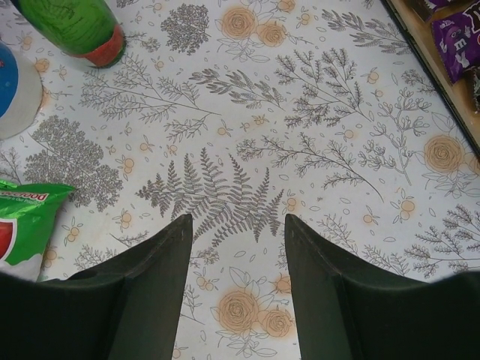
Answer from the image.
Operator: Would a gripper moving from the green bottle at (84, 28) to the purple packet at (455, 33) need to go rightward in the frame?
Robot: yes
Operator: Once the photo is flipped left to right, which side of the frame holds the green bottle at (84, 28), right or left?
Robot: right
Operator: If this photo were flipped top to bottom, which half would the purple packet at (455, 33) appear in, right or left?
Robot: right
